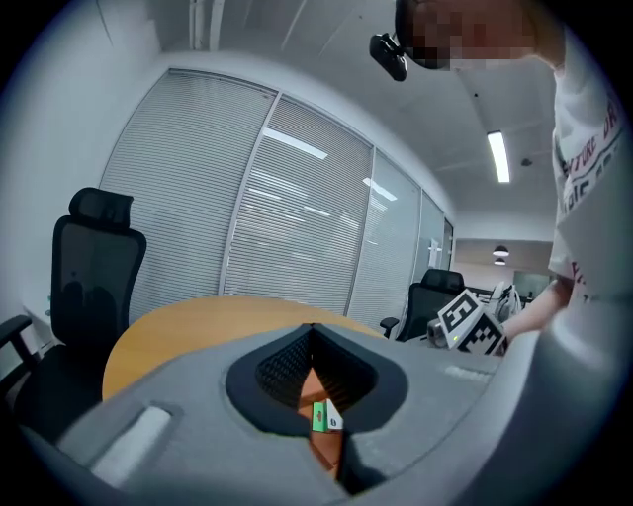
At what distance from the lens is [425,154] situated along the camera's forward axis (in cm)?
209.1

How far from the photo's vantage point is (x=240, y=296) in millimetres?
855

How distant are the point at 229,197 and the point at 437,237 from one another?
3157mm

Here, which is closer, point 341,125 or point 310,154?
point 310,154

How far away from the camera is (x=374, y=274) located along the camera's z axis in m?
1.528

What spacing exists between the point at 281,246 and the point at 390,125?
226.6 centimetres

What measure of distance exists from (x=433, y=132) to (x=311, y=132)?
2558 millimetres

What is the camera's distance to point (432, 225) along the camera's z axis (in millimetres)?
2186

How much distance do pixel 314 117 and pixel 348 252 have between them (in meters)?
1.323

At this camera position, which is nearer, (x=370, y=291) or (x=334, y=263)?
(x=334, y=263)

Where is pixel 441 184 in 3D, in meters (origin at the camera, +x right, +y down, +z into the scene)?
(2.626, -1.389, 2.423)

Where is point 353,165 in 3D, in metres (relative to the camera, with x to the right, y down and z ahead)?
(0.373, -0.843, 1.336)

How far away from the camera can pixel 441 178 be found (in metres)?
2.421

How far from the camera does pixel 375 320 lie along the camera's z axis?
1605 millimetres

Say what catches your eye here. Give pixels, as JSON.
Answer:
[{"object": "package", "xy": [325, 418]}]

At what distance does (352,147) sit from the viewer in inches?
52.20

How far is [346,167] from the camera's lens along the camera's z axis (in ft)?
4.265

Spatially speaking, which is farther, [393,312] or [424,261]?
[424,261]
